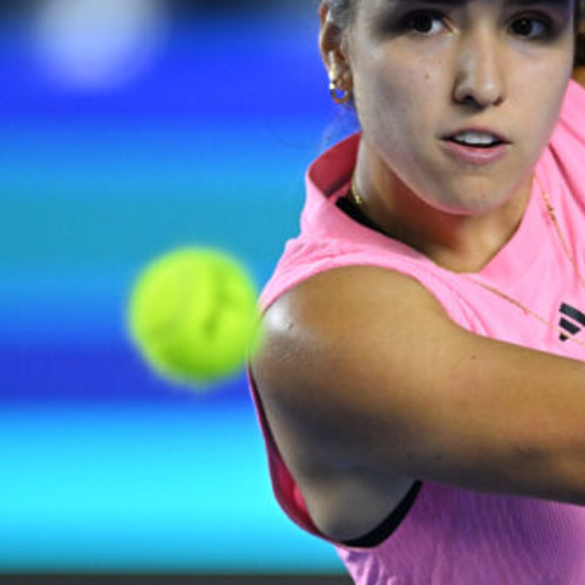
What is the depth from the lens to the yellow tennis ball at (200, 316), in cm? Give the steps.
Edges: (192, 246), (192, 387)
True span parallel to the image plane ≈ 9.4 cm
Span in pixels = 387 − 246 = 141 px
Focal length ≈ 14000 px
Depth = focal length × true span ÷ span in pixels = 14000 × 9.4 ÷ 141 = 933.3 cm
